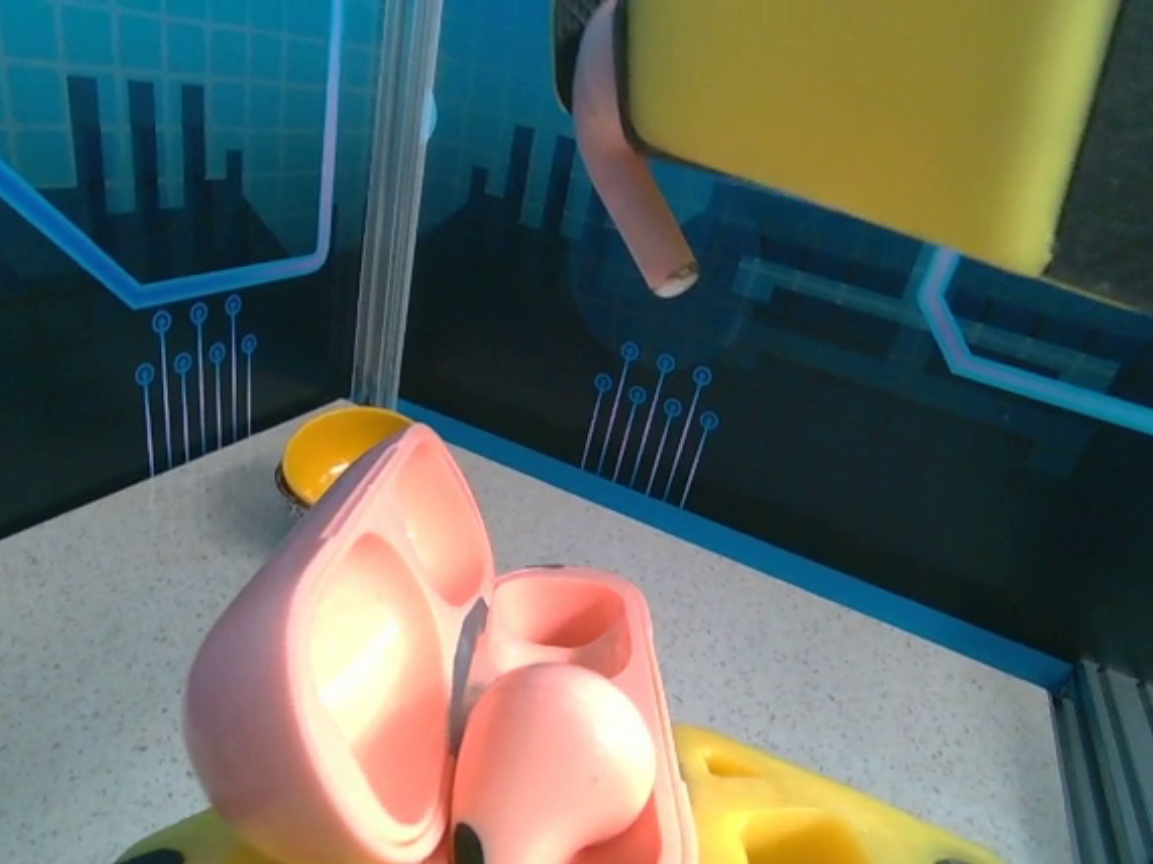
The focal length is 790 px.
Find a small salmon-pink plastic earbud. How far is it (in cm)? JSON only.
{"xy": [556, 766], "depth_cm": 5.4}
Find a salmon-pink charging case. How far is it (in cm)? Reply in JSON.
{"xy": [376, 616], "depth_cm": 6.5}
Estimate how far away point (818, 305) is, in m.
0.66
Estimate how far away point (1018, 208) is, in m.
0.06
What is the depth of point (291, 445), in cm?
57.2
